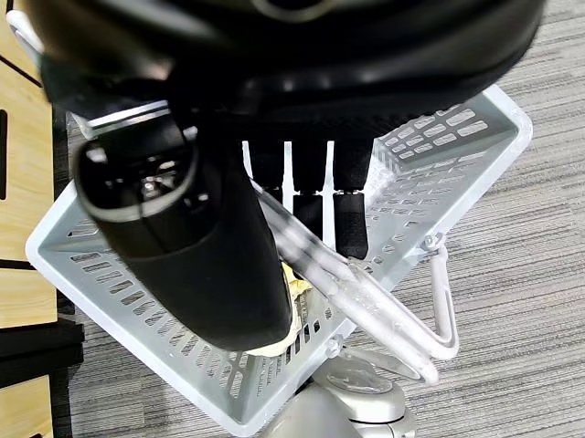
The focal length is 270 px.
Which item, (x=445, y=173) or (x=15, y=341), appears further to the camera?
(x=15, y=341)

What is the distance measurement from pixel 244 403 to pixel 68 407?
0.584m

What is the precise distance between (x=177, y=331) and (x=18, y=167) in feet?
1.911

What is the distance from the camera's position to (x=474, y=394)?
53.0cm

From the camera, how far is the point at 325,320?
0.262 metres

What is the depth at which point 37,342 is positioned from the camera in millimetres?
526

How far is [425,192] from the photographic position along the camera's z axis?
1.001 ft

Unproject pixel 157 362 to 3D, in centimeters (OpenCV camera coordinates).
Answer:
(-12.4, 12.7, 25.7)

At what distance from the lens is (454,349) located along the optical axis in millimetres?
131

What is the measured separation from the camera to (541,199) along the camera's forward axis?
23.36 inches

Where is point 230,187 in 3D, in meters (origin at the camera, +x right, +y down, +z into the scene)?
(-0.014, -0.009, 0.064)

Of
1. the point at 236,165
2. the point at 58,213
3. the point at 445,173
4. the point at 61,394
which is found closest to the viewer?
the point at 236,165

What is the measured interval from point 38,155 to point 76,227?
0.553m

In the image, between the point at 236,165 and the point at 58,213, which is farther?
the point at 58,213

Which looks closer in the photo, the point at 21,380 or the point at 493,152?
the point at 493,152

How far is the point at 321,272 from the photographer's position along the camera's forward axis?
0.377 ft

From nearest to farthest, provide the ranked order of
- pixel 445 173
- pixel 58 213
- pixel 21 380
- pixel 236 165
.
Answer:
pixel 236 165 → pixel 58 213 → pixel 445 173 → pixel 21 380

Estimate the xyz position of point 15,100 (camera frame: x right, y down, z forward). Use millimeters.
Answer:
(-617, -281, 608)

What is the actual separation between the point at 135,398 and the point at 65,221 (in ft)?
1.676

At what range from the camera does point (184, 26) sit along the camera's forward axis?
0.139 feet

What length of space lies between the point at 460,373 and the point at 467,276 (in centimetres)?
19.3

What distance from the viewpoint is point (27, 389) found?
0.498m

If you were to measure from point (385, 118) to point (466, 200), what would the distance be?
0.733 ft
